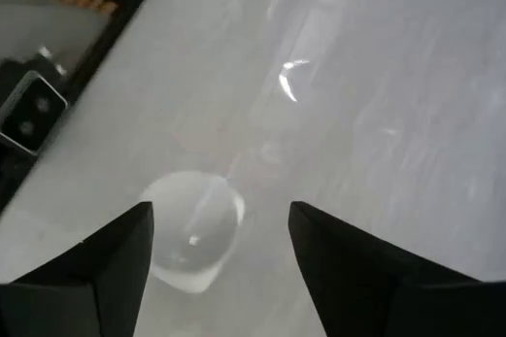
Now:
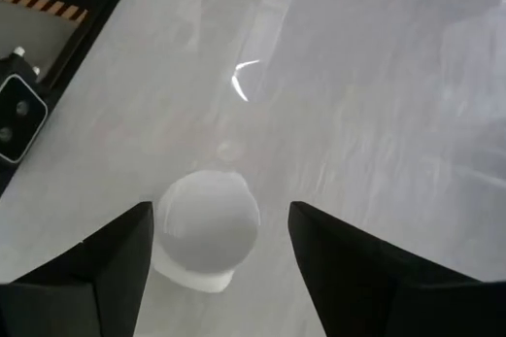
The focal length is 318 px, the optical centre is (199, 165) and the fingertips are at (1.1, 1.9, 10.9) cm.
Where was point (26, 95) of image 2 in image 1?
[48, 93]
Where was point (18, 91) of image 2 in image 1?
[40, 89]
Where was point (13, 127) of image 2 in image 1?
[34, 122]
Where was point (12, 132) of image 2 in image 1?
[33, 126]
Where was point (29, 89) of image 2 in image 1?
[50, 87]
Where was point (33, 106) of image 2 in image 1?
[53, 103]
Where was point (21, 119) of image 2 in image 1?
[42, 115]
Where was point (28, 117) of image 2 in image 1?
[48, 113]
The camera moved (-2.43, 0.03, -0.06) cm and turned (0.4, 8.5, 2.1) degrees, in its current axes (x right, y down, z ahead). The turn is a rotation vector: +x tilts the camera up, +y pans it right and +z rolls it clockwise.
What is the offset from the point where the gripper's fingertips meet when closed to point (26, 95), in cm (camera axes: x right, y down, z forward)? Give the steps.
In image 1: (48, 93)
Lens distortion: small
With the camera's turn undone = (48, 93) rotated by (-0.4, -8.5, -2.1) degrees = (-17, 96)
Disparity in x = -17 − 26 = -43 px
Pixels from centre = -17 − 199 = -216 px
Depth = (focal length × move right − pixels from centre × move ahead) ÷ disparity = (318 × (-2.43) − (-216) × (-0.06)) ÷ (-43) = (-772.74 − 12.96) ÷ (-43) = -785.7 ÷ (-43) = 18.3 cm
Right of the camera = (x − centre x) × depth ÷ focal length = (26 − 199) × 18.3 ÷ 318 = -10.0 cm
Down from the camera = (y − centre y) × depth ÷ focal length = (95 − 165) × 18.3 ÷ 318 = -4.0 cm
From the fingertips = (right, down, depth) − fingertips = (-10.0, -4.0, 18.3) − (1.1, 1.9, 10.9) = (-11.1, -5.9, 7.4) cm
Between the fingers? no
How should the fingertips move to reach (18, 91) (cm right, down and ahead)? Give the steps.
In image 1: (40, 89)
Lens distortion: small
With the camera's turn undone = (40, 89) rotated by (-0.4, -8.5, -2.1) degrees = (-27, 92)
Disparity in x = -27 − 18 = -45 px
Pixels from centre = -27 − 199 = -226 px
Depth = (focal length × move right − pixels from centre × move ahead) ÷ disparity = (318 × (-2.43) − (-226) × (-0.06)) ÷ (-45) = (-772.74 − 13.56) ÷ (-45) = -786.3 ÷ (-45) = 17.5 cm
Right of the camera = (x − centre x) × depth ÷ focal length = (18 − 199) × 17.5 ÷ 318 = -10.0 cm
Down from the camera = (y − centre y) × depth ÷ focal length = (91 − 165) × 17.5 ÷ 318 = -4.1 cm
From the fingertips = (right, down, depth) − fingertips = (-10.0, -4.1, 17.5) − (1.1, 1.9, 10.9) = (-11.1, -6.0, 6.6) cm
Between the fingers? no
